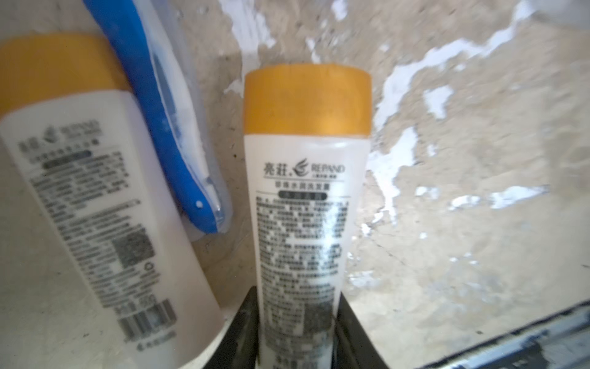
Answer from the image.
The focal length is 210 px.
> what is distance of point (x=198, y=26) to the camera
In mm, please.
87 mm
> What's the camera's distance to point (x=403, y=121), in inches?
4.2 in
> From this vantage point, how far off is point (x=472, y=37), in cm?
10.5 cm
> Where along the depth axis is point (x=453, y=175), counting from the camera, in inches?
4.6 in
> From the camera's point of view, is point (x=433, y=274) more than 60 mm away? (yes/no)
yes
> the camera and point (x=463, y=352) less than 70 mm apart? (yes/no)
no
